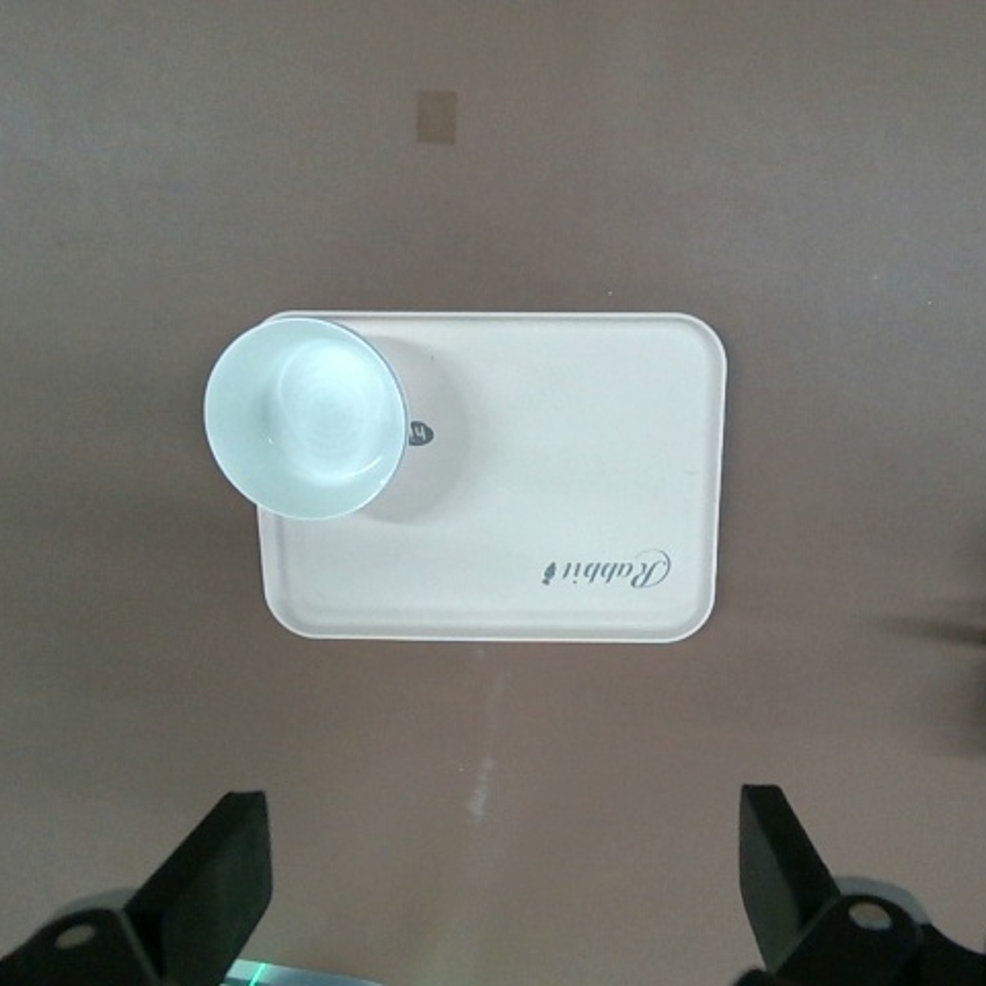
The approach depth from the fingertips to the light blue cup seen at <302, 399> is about 13.6in.
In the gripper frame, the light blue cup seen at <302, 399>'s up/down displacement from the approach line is 3.8in up.
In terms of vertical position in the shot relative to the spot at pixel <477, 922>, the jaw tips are further up.
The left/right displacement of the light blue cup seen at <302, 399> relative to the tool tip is 6.0in to the left.
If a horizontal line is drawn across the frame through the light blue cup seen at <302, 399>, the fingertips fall below it.
